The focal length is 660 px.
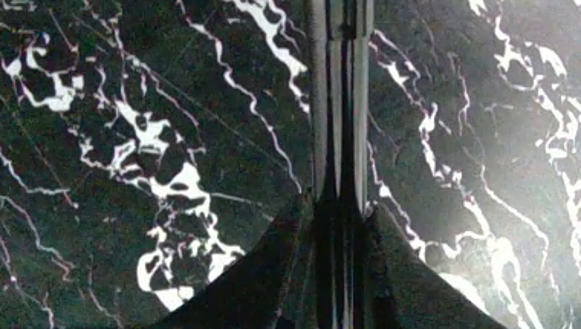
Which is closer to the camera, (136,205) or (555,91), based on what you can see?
(136,205)

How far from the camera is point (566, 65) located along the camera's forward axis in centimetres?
47.1

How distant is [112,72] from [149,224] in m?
0.090

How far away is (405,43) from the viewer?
0.442m

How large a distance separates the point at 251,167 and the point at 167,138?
0.052 metres

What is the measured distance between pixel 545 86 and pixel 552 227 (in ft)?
0.334

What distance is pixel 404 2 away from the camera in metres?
0.447

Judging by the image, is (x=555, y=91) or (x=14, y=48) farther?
(x=555, y=91)

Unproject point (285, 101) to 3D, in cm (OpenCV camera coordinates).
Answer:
(-0.2, -3.9, 41.3)

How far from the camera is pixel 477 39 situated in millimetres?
456

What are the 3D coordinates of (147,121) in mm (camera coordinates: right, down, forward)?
(-81, -25, 391)

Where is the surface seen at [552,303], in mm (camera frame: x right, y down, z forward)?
(177, 94, 435)

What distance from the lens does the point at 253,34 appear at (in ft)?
1.364

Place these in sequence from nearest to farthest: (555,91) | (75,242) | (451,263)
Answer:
(75,242), (451,263), (555,91)

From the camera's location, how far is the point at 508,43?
462 millimetres

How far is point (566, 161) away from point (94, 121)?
317mm

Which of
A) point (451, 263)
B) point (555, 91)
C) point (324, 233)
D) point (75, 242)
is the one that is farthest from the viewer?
point (555, 91)

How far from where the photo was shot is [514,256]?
0.434 metres

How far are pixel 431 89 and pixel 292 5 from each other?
0.108m

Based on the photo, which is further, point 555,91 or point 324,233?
point 555,91

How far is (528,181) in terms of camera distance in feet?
1.465

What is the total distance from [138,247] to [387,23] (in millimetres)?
215

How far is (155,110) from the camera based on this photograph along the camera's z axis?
0.393 meters
